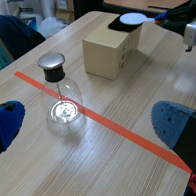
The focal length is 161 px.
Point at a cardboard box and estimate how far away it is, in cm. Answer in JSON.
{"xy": [110, 51], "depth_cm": 38.9}
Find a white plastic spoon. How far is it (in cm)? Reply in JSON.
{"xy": [135, 18], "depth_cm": 43.0}
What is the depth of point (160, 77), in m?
0.433
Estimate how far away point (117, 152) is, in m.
0.318
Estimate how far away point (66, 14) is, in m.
2.156
